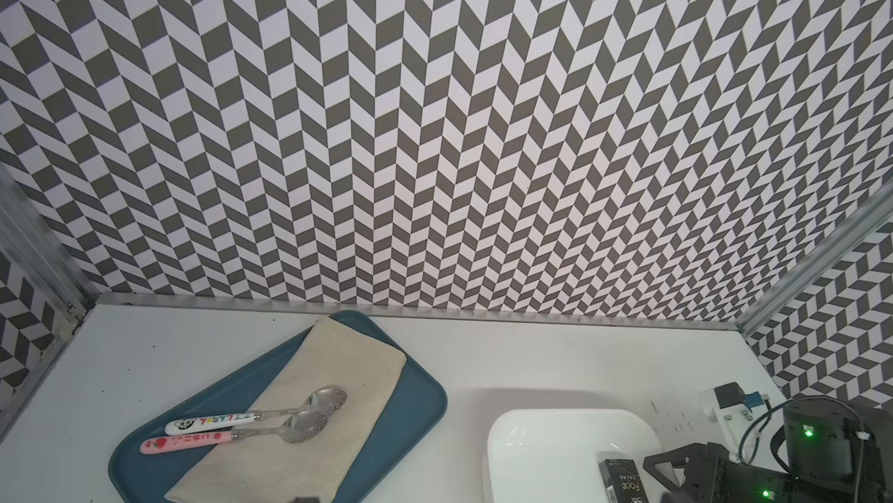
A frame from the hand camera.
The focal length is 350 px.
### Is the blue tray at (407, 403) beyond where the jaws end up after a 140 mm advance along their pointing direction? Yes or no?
yes

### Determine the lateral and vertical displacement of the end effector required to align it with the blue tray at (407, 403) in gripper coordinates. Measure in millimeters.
72 mm left, then 263 mm down

